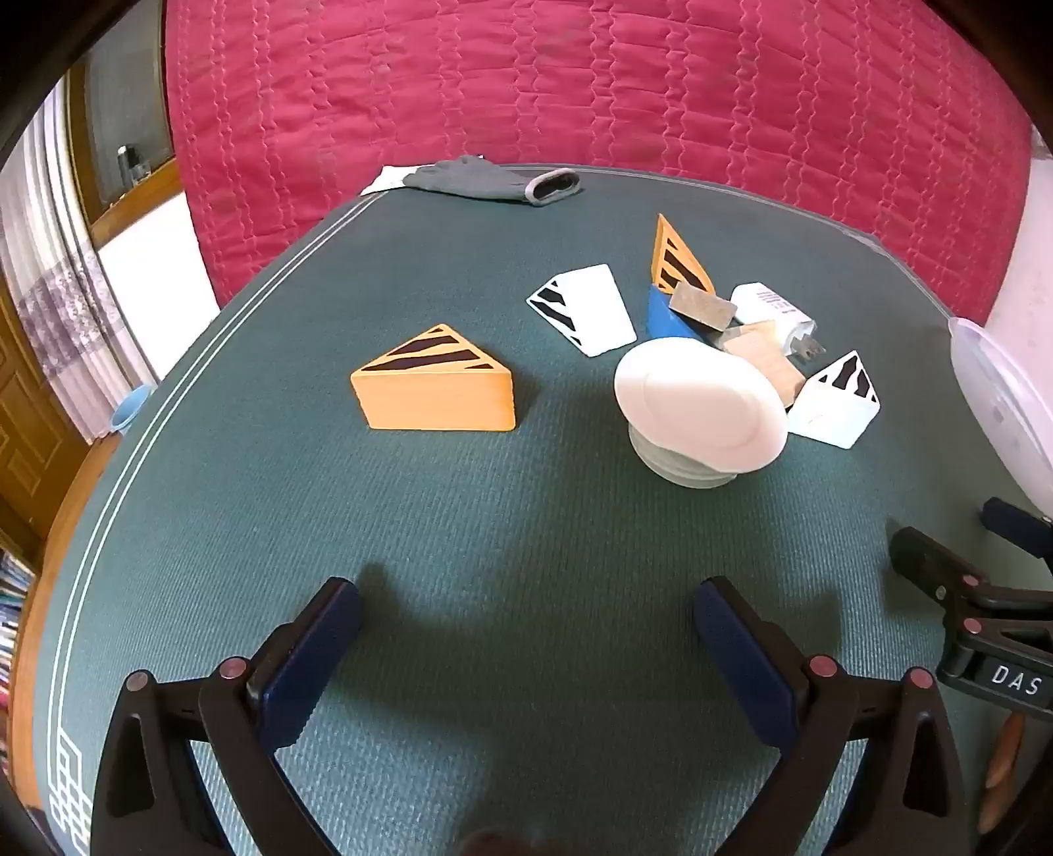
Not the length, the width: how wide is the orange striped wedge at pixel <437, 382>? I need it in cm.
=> 3.9 cm.
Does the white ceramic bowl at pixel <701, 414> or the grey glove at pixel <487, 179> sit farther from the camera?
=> The grey glove.
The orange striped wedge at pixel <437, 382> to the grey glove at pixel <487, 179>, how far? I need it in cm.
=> 32.1 cm.
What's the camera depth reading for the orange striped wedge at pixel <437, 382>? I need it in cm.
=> 13.1 cm.
